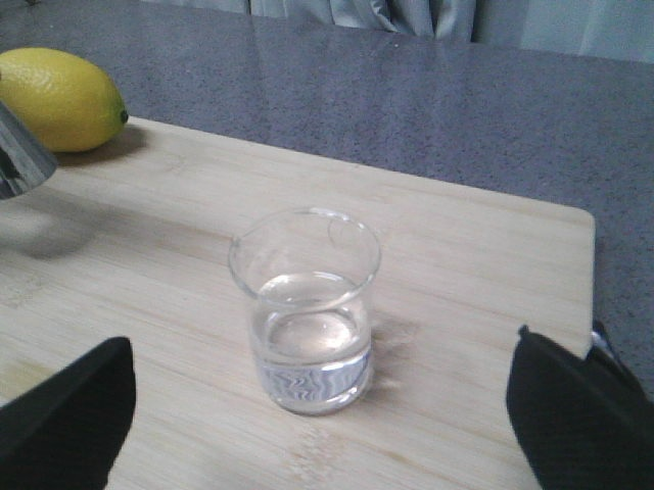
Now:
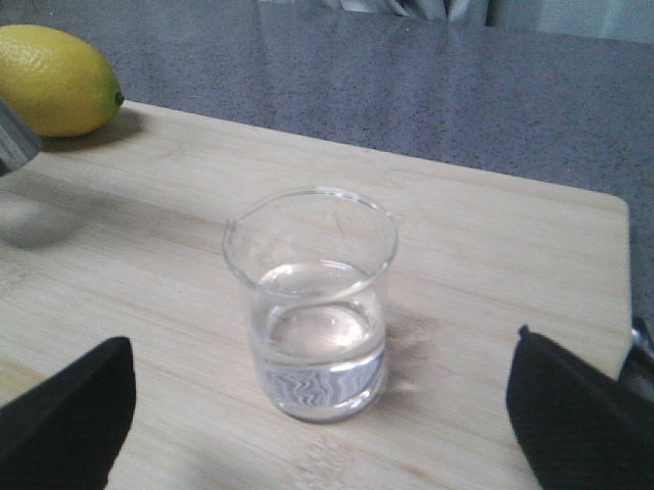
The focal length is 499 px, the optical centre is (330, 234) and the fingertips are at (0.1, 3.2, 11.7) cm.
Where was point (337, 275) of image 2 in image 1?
[328, 285]
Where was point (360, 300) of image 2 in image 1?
[349, 307]
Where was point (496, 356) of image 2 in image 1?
[470, 356]
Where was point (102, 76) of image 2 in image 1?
[108, 95]
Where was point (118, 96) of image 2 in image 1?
[123, 114]
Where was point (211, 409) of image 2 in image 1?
[215, 404]
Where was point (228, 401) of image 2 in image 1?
[230, 397]
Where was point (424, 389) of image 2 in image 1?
[406, 385]
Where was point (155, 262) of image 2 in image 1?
[162, 272]
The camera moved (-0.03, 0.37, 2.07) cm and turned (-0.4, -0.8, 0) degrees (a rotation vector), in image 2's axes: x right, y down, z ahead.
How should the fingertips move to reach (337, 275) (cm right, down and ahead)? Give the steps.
Same point in image 1: (328, 285)
Lens distortion: small
Corrected for the turn = (328, 285) rotated by (0.4, 0.8, 0) degrees = (335, 281)
Disparity in y = 281 - 275 = 6 px, too small to triangulate
Estimated depth ~ 17.6 cm
Right of the camera = (x - centre x) * depth / focal length = (337 - 330) * 17.6 / 499 = 0.2 cm
Down from the camera = (y - centre y) * depth / focal length = (275 - 234) * 17.6 / 499 = 1.4 cm
From the fingertips = (right, down, depth) - fingertips = (0.2, 1.4, 17.6) - (0.1, 3.2, 11.7) = (0.1, -1.8, 5.9) cm
Between the fingers? no
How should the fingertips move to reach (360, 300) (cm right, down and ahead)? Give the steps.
Same point in image 1: (349, 307)
Lens distortion: small
Corrected for the turn = (349, 307) rotated by (0.4, 0.8, 0) degrees = (356, 303)
Disparity in x = 356 - 360 = -4 px, too small to triangulate
Estimated depth ~ 16.1 cm
Right of the camera = (x - centre x) * depth / focal length = (360 - 330) * 16.1 / 499 = 1.0 cm
Down from the camera = (y - centre y) * depth / focal length = (300 - 234) * 16.1 / 499 = 2.1 cm
From the fingertips = (right, down, depth) - fingertips = (1.0, 2.1, 16.1) - (0.1, 3.2, 11.7) = (0.9, -1.1, 4.4) cm
Between the fingers? no
